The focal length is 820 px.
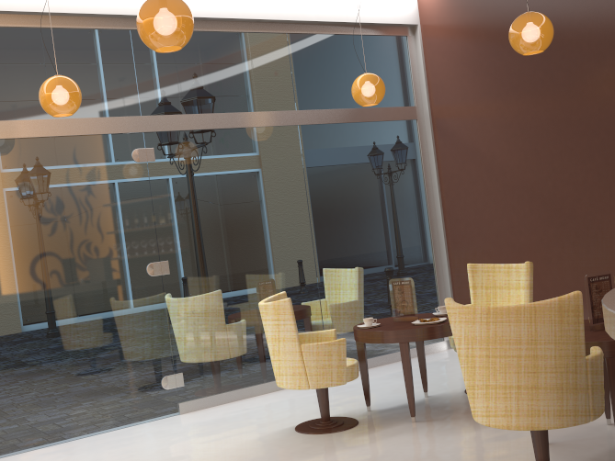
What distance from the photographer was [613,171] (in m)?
7.09

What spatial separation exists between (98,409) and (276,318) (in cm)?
195

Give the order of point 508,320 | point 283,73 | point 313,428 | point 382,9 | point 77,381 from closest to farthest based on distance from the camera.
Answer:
point 508,320 < point 313,428 < point 77,381 < point 283,73 < point 382,9

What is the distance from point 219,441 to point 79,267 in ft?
6.20

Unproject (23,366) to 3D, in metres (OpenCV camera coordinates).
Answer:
(-2.26, 1.09, 6.33)

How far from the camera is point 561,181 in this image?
24.8ft

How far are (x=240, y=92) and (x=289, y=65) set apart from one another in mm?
636

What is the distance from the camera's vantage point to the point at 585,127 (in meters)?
7.30

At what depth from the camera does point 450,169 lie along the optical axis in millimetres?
8715

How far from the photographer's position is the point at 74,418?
653 centimetres

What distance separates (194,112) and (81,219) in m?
1.46

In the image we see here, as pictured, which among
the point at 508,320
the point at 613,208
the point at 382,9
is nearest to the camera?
the point at 508,320

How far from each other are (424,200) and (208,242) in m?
2.66

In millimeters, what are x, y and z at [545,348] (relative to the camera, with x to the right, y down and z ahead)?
(1155, 576, 4037)

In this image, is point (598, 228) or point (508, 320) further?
point (598, 228)

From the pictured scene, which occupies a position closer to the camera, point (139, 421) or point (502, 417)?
point (502, 417)

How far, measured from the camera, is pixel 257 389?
24.7 ft

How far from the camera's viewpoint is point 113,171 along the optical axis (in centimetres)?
688

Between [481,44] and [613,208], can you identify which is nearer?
[613,208]

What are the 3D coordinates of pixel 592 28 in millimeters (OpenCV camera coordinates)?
(2407, -1715, 7131)

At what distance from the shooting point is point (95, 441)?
6419 mm

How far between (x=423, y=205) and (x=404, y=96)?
1.17m

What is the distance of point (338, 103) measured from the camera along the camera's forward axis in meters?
8.29
